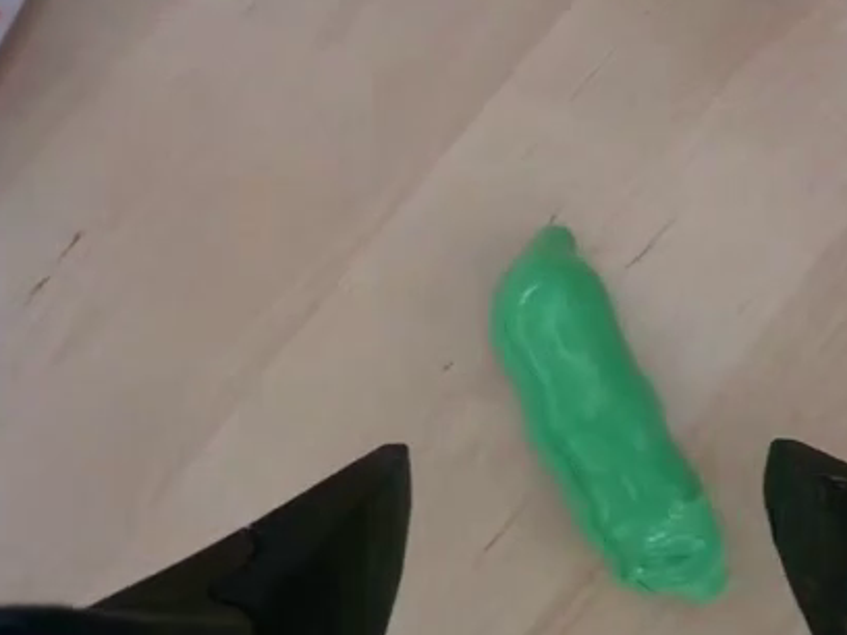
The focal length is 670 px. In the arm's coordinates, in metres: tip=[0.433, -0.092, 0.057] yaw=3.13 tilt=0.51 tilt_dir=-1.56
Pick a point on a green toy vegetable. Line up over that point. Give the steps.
Green toy vegetable: at (598, 434)
Spot straight below the gripper: (561, 473)
Error right in the picture ≈ 0.008 m
Error up in the picture ≈ 0.008 m
Picture right, in the arm's axes = (cos(yaw), sin(yaw)) = (cos(3.13), sin(3.13)) = (-1.000, 0.012)
Picture up, in the arm's axes = (-sin(yaw), cos(yaw)) = (-0.012, -1.000)
Move = error right × picture right + error up × picture up = 0.008 × (-1.000, 0.012) + 0.008 × (-0.012, -1.000) = (-0.008, -0.008) m
New position = tip + move = (0.433, -0.092) + (-0.008, -0.008) = (0.425, -0.100) m
Length of the move = √((-0.008)² + (-0.008)²) = 0.011 m
Lined up to begin with (within 0.02 m)? 0.011 < 0.02, so yes
